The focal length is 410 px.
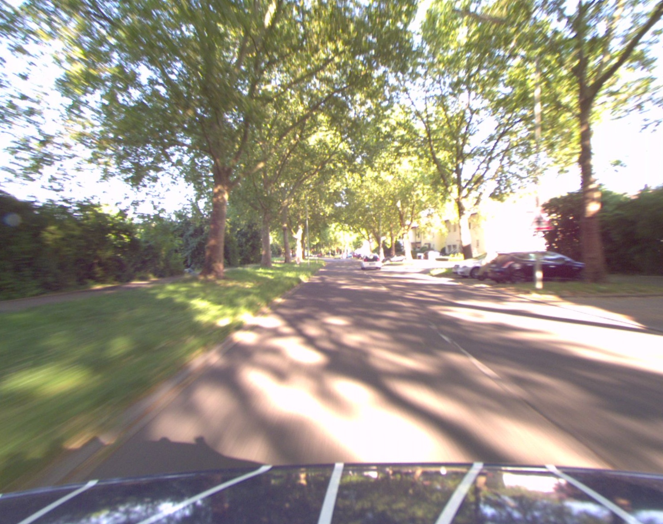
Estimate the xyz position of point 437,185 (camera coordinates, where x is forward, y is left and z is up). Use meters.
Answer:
(36.57, -9.57, 6.83)

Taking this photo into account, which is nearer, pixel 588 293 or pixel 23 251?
pixel 588 293

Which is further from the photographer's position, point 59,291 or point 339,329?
point 59,291

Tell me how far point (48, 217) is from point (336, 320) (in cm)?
1453

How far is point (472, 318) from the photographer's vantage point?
9.68m

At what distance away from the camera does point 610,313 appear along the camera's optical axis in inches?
386

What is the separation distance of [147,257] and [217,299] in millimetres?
14104

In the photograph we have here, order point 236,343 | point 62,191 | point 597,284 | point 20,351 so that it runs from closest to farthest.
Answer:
point 20,351, point 236,343, point 597,284, point 62,191

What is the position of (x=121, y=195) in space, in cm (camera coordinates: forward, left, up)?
(2048, 1032, 326)

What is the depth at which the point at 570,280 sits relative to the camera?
54.1 feet

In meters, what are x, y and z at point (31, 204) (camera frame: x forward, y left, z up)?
(16.41, 11.80, 2.28)

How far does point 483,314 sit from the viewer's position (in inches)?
402

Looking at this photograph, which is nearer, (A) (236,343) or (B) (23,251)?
(A) (236,343)

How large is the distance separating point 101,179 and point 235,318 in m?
12.7

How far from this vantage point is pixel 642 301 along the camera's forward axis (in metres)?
11.7

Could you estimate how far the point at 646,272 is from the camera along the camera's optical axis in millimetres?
19219

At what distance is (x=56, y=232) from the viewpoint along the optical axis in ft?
56.5

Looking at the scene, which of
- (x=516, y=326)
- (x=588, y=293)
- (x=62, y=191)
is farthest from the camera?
(x=62, y=191)

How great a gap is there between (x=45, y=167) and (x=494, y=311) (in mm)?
17355

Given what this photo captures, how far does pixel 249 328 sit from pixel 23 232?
461 inches

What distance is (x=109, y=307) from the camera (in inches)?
431

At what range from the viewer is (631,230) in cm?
1956

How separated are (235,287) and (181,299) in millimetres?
4396
